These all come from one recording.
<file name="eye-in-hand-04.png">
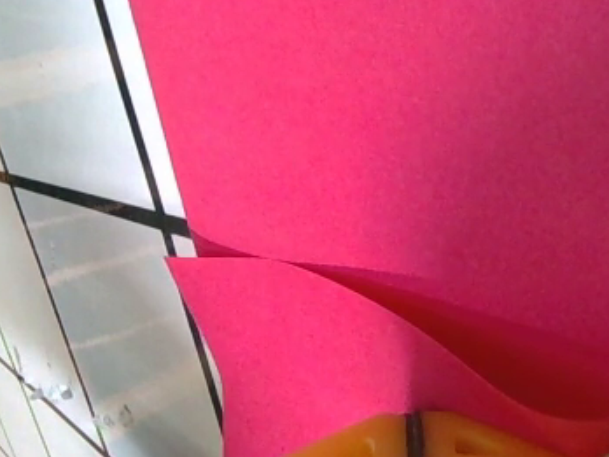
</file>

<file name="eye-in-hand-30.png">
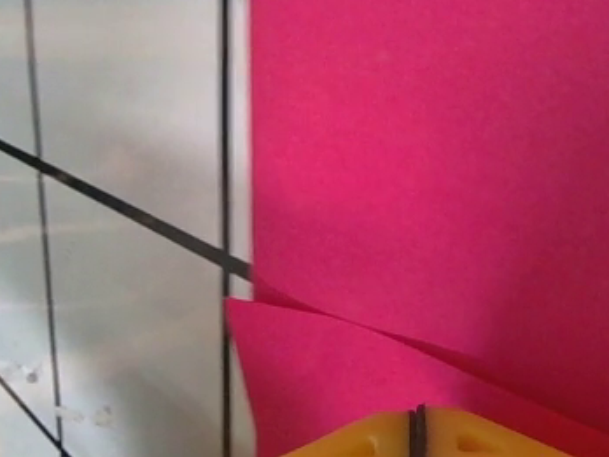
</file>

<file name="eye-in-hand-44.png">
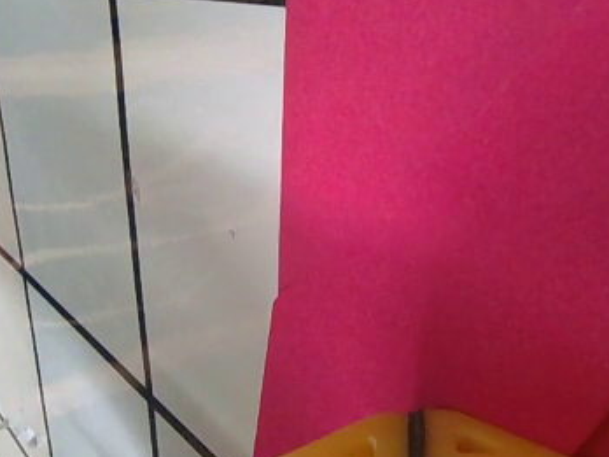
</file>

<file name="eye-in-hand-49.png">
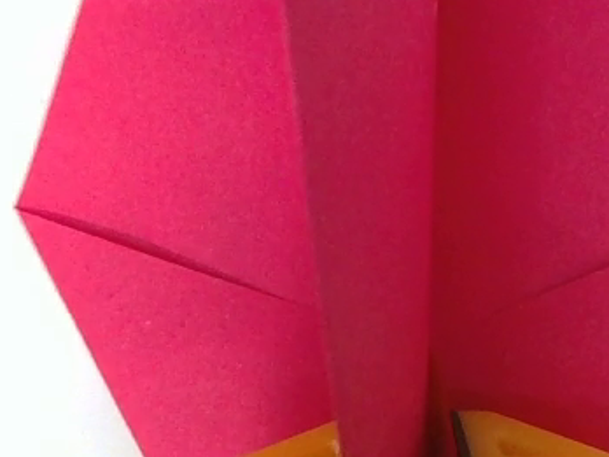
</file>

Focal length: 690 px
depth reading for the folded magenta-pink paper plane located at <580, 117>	0.08 metres
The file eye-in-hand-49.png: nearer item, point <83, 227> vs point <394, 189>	point <394, 189>
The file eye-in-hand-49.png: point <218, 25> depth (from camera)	0.10 metres
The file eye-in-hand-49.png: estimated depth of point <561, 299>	0.08 metres
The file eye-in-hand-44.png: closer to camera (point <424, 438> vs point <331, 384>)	point <424, 438>
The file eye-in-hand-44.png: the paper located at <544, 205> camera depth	0.07 metres
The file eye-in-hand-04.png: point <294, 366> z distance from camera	0.11 metres
